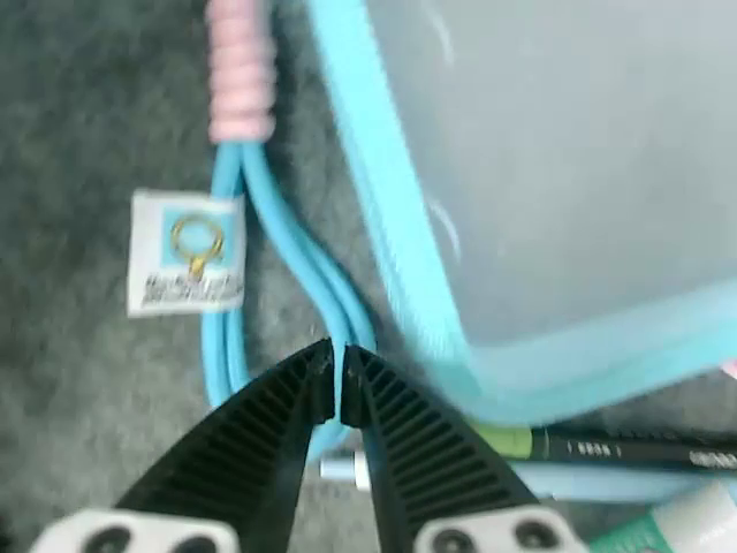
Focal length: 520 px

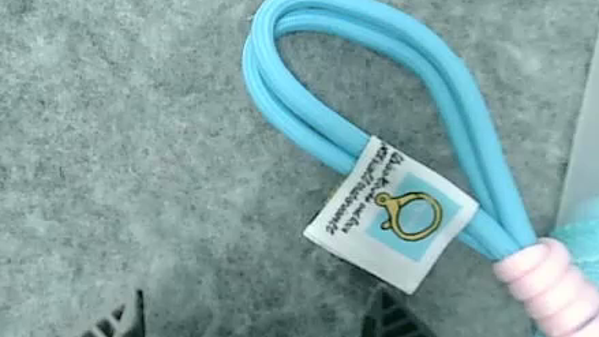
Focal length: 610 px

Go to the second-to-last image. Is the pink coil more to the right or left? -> left
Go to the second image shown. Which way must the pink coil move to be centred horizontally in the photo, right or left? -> left
